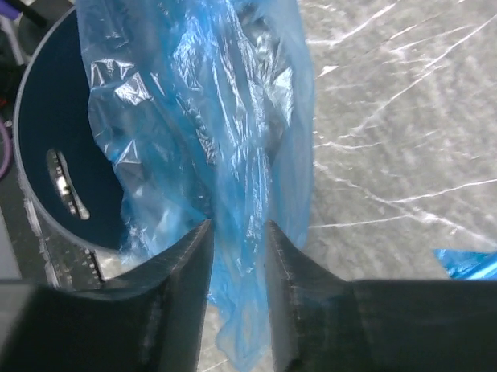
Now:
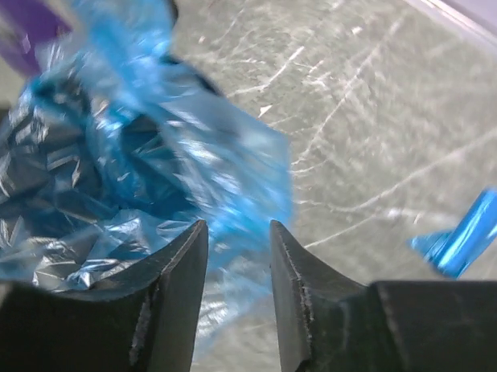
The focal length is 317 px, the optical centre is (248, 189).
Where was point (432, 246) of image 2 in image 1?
[459, 263]
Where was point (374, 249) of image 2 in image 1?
[397, 248]
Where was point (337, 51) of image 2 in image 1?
[432, 20]
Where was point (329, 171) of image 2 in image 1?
[377, 155]
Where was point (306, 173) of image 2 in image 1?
[352, 151]
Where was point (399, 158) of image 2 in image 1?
[458, 162]
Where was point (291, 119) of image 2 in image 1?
[354, 87]
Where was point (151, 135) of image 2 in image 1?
moved
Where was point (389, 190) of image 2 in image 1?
[435, 194]
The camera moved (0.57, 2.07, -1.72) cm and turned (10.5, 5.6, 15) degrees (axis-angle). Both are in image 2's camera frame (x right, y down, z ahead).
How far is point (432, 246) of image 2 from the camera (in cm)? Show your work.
In image 1: (459, 263)
Lens distortion: small
Without the rotation = (459, 263) rotated by (-10.5, -5.6, -15) degrees = (444, 266)
Shift in y = 266 - 246 = 20 px
Pixels from centre = 266 - 189 = 77 px
Depth = (focal length * move down - pixels from centre * move ahead) / shift = (317 * 2.07 - 77 * (-1.72)) / 20 = (656.19 - (-132.44)) / 20 = 788.63 / 20 = 39.4 cm
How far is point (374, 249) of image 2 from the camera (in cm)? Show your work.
In image 1: (397, 248)
Lens distortion: small
Without the rotation = (397, 248) rotated by (-10.5, -5.6, -15) degrees = (384, 269)
Shift in y = 269 - 249 = 20 px
Pixels from centre = 269 - 189 = 80 px
Depth = (focal length * move down - pixels from centre * move ahead) / shift = (317 * 2.07 - 80 * (-1.72)) / 20 = (656.19 - (-137.6)) / 20 = 793.79 / 20 = 39.7 cm
